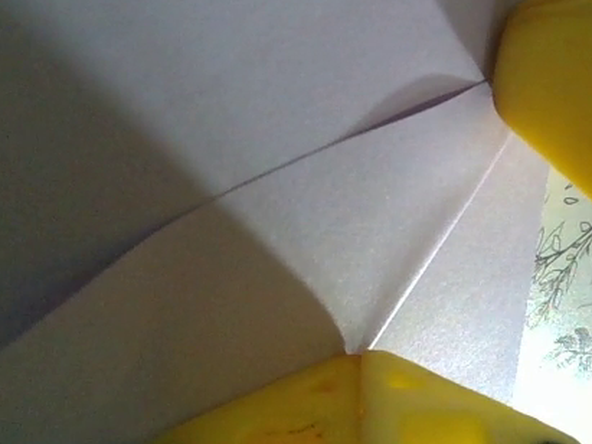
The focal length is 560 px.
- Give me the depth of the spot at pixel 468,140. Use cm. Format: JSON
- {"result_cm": 8.2}
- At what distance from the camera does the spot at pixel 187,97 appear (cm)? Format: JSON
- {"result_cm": 5.6}
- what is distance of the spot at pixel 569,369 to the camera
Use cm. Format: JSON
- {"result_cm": 15.7}
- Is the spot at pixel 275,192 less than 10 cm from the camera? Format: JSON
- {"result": true}
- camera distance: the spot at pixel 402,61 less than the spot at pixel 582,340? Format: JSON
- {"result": true}
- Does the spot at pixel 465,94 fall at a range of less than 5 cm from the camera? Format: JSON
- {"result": false}
